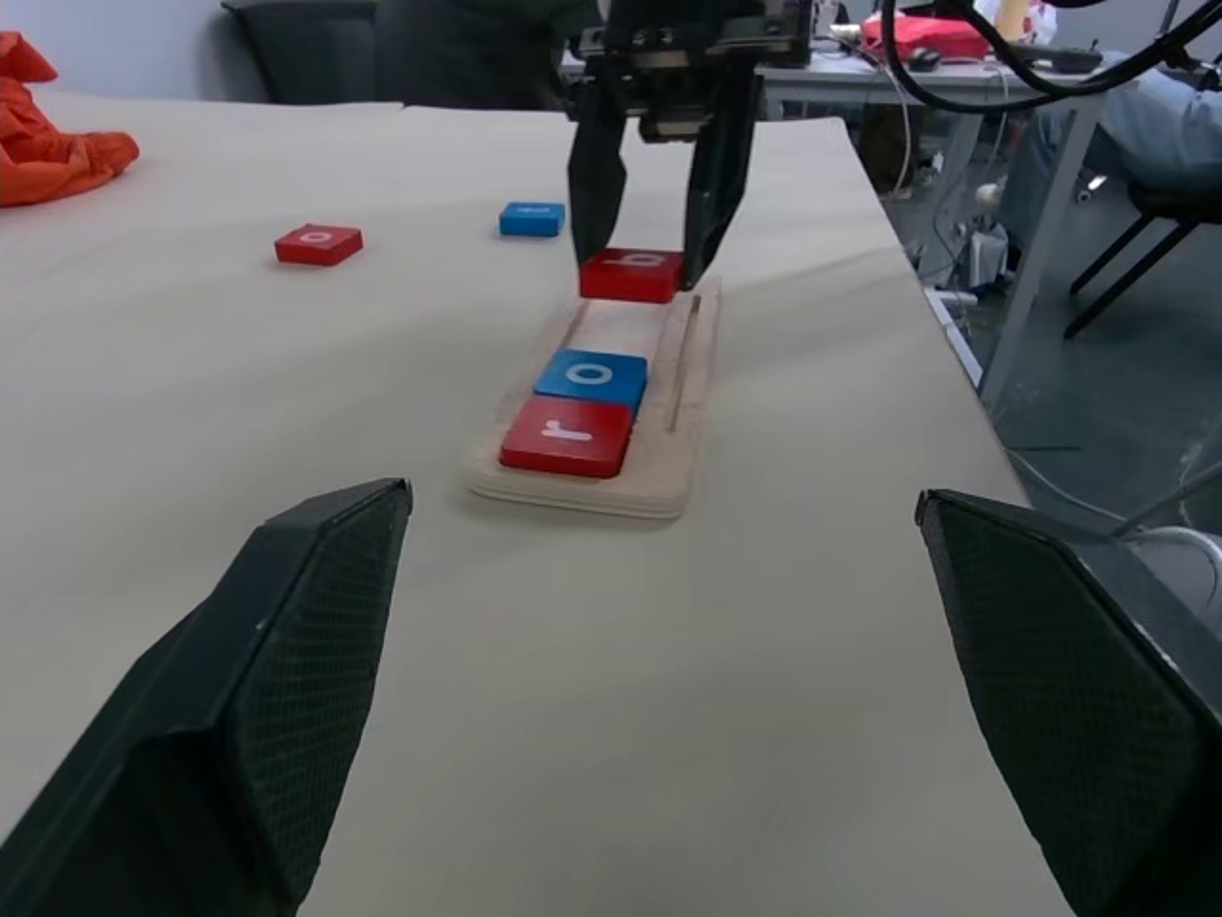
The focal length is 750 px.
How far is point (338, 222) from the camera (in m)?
0.413
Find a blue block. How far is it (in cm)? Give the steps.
Position in the image: (579, 373)
Opposite edges: (549, 366), (644, 387)
Apparent size = √((644 − 549)² + (387 − 366)²) = 97 px
Physical size ≈ 3.2 cm
Distance = focal length × physical size ÷ apparent size = 750 × 3.2 ÷ 97 = 24.7 cm
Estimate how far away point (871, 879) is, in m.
0.108
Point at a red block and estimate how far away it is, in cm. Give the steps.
Position in the image: (631, 276)
Opposite edges: (581, 272), (680, 278)
Apparent size = √((680 − 581)² + (278 − 272)²) = 99 px
Physical size ≈ 3.4 cm
Distance = focal length × physical size ÷ apparent size = 750 × 3.4 ÷ 99 = 25.8 cm
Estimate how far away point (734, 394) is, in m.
0.251
